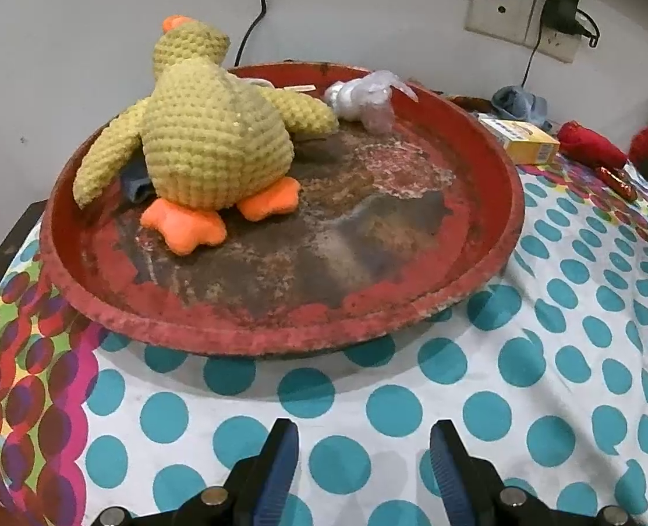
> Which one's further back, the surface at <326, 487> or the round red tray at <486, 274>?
the round red tray at <486, 274>
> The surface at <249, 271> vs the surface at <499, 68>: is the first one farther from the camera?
no
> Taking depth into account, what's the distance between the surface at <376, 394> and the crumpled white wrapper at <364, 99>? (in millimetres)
~237 mm
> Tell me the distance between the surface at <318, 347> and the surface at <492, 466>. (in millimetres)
~70 mm
